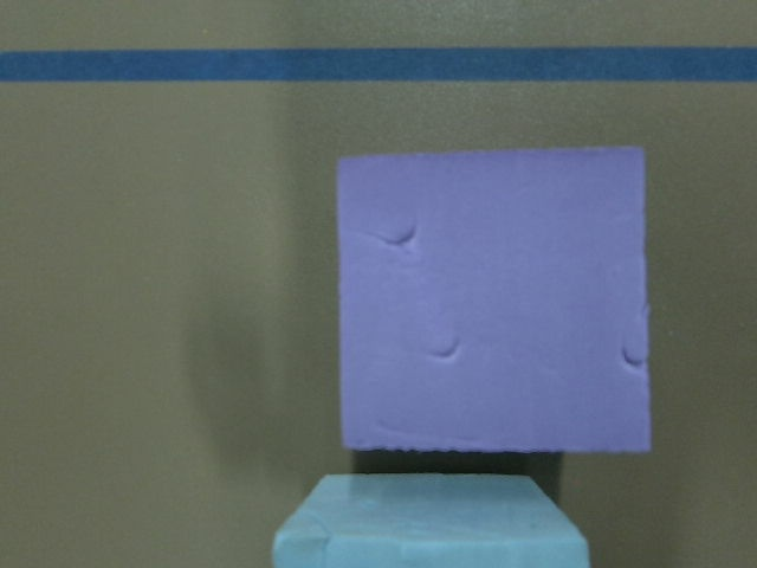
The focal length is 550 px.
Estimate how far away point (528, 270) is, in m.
0.11
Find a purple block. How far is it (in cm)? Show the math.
Location: (495, 310)
Opposite edges: (341, 304), (646, 298)
Apparent size = √((646 − 341)² + (304 − 298)²) = 305 px
Actual size ≈ 6.1 cm
Distance = focal length × actual size ÷ apparent size = 550 × 6.1 ÷ 305 = 11.0 cm
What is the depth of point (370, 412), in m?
0.11
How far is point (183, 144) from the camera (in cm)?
17.9
